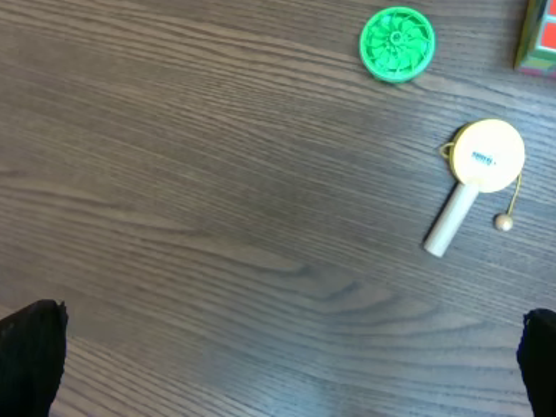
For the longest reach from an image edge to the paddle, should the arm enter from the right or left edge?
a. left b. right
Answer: a.
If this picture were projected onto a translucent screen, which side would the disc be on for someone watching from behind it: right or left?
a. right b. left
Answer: b.
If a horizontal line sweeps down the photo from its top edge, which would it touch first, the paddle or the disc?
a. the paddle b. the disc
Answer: b.
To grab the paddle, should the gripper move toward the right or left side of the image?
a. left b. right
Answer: b.
